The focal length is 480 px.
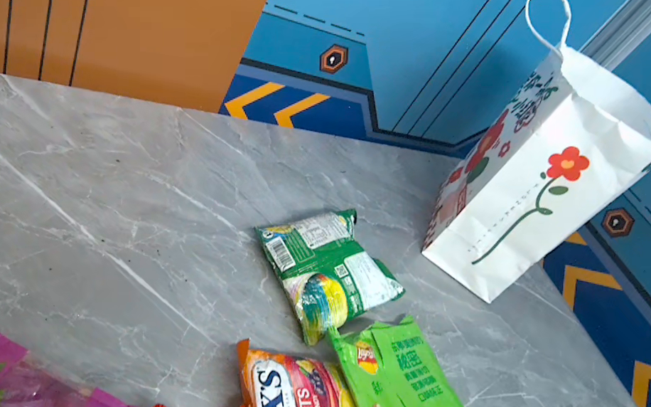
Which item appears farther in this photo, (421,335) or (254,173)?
(254,173)

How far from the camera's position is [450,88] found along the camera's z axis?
83.7 centimetres

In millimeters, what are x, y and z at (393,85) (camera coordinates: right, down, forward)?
(101, -176, 779)

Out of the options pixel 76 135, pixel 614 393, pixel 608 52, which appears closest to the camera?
pixel 76 135

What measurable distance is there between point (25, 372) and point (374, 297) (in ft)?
1.169

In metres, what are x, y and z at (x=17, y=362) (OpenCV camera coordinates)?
(-0.195, 0.094, 0.279)

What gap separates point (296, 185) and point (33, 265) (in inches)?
13.65

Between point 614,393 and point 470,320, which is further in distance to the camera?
point 614,393

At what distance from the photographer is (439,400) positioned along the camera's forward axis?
512 millimetres

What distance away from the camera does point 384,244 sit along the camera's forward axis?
0.668 meters

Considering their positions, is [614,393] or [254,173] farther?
[614,393]

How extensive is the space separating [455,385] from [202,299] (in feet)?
1.005

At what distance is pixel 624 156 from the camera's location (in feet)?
1.851

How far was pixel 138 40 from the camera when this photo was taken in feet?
1.820

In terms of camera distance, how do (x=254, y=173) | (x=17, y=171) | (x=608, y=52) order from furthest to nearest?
(x=608, y=52), (x=254, y=173), (x=17, y=171)

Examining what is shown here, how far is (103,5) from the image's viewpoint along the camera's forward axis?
1.664 feet

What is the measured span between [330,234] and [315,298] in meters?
0.078

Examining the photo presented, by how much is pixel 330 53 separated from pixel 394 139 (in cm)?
24.6

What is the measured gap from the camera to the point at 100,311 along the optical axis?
1.286 ft

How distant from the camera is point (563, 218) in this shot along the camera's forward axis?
2.019 feet

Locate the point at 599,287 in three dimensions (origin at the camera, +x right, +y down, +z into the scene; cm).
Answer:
(44.5, 12.8, 86.6)

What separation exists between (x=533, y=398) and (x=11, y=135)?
663 millimetres

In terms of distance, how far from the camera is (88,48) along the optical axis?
53.5 cm
